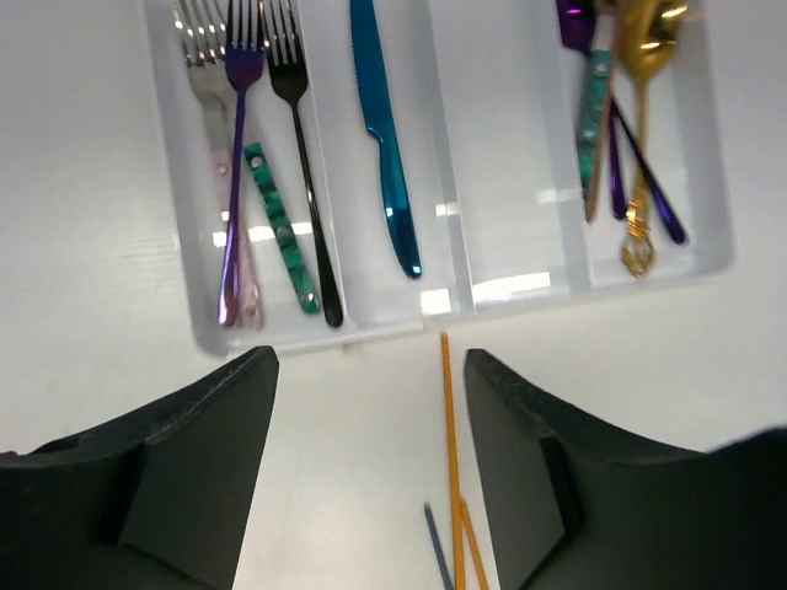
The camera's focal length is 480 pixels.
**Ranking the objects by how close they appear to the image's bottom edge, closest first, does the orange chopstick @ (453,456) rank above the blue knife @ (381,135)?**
Yes.

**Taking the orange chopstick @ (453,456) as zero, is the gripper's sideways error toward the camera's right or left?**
Left.

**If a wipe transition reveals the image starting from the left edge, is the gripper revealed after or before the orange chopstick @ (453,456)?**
Before.

